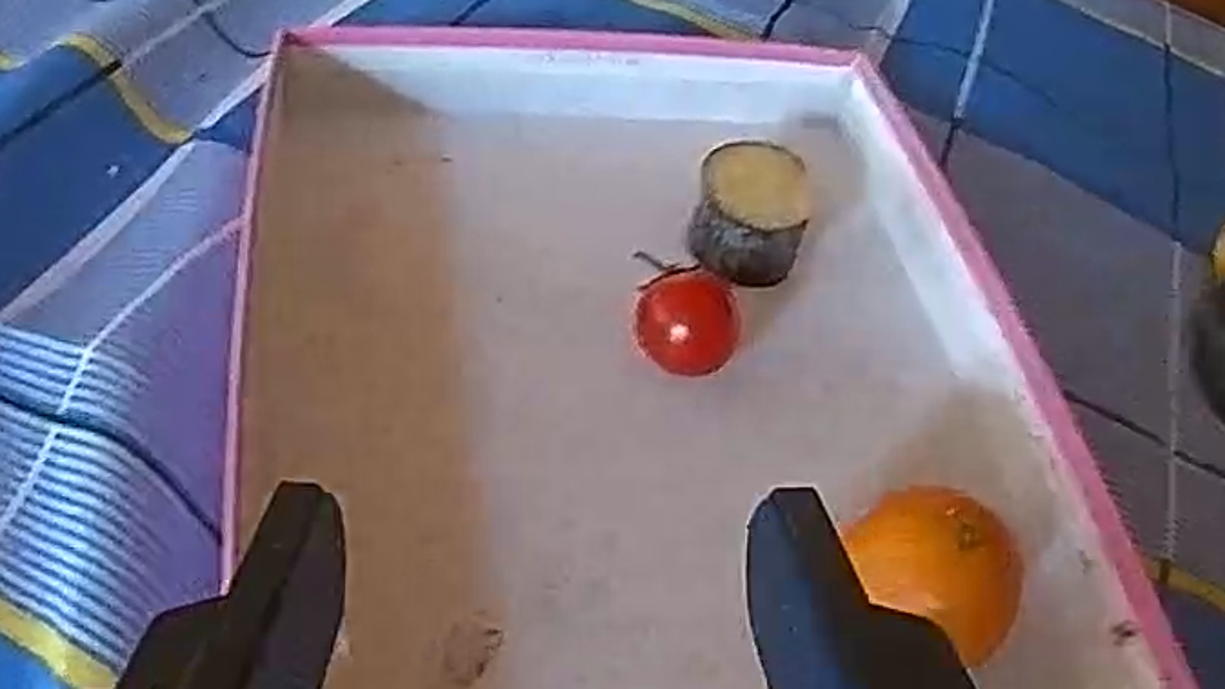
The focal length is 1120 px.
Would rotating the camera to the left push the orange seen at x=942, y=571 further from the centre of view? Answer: Yes.
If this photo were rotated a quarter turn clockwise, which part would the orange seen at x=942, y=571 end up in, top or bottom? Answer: Bottom.
